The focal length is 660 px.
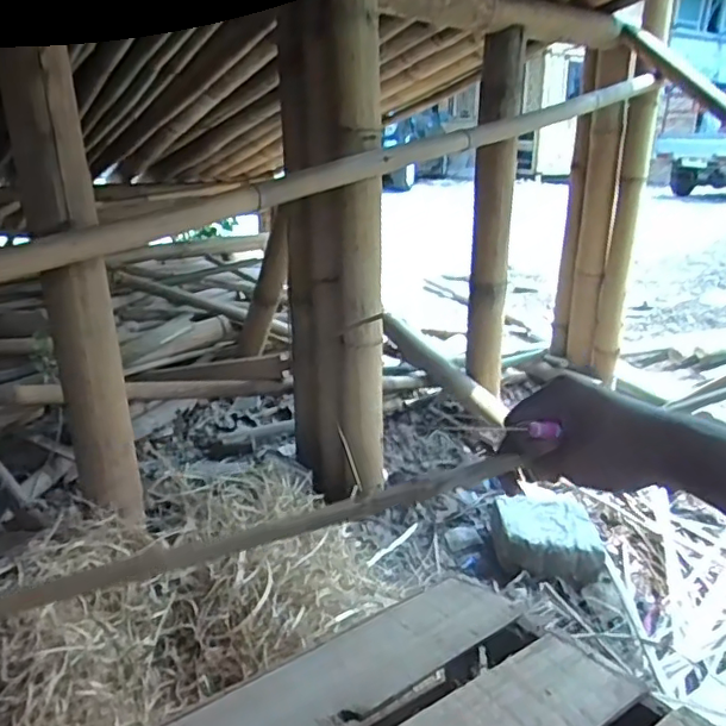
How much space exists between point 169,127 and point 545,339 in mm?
1708

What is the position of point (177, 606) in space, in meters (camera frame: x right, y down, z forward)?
(-0.294, 0.387, 1.052)

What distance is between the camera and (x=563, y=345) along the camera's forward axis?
7.364ft

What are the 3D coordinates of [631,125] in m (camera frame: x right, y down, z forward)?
(0.756, -0.669, 1.865)

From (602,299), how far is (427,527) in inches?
39.28

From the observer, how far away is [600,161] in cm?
194.2

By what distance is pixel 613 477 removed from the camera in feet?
1.444

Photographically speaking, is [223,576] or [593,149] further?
[593,149]

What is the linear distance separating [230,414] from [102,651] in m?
1.057

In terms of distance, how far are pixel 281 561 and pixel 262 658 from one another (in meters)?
0.198

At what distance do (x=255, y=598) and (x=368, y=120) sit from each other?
851 millimetres

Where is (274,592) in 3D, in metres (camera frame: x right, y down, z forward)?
(-0.140, 0.363, 1.048)

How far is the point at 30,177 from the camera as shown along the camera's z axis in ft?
3.282

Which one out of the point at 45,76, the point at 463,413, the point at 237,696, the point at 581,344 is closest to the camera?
the point at 237,696

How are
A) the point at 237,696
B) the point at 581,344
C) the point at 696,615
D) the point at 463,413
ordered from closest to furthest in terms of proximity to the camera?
the point at 237,696 → the point at 696,615 → the point at 463,413 → the point at 581,344

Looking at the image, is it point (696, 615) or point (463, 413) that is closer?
point (696, 615)

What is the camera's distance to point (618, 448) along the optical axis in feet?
1.422

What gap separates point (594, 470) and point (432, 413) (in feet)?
4.904

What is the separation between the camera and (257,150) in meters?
2.774

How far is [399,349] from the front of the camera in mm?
2011

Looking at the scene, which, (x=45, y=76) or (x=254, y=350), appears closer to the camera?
(x=45, y=76)

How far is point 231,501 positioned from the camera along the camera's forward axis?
49.79 inches

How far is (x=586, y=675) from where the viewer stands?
0.557m
